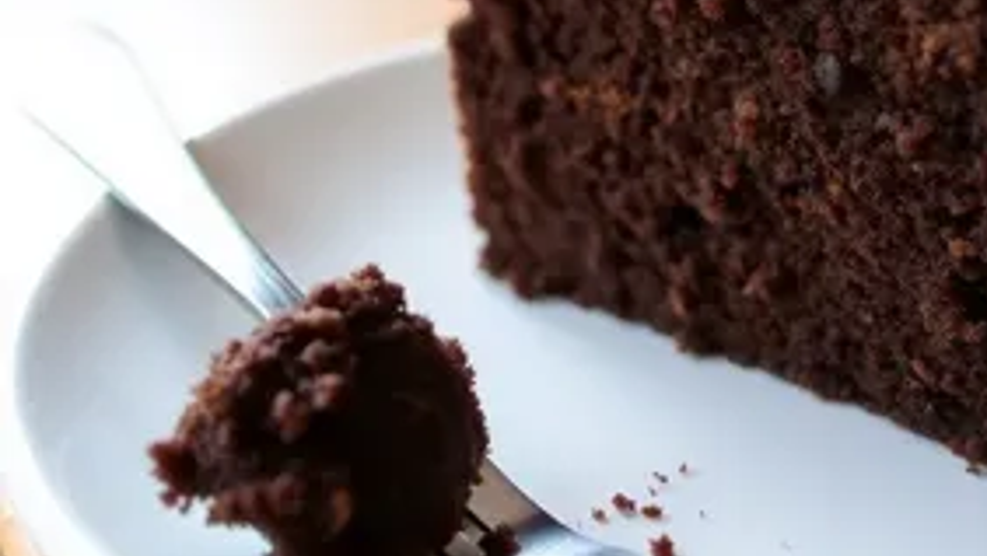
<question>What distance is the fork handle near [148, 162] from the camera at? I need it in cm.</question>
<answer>35.2</answer>
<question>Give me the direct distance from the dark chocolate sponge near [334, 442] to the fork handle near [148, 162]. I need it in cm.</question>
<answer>8.2</answer>
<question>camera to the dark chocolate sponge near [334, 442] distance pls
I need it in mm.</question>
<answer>284</answer>
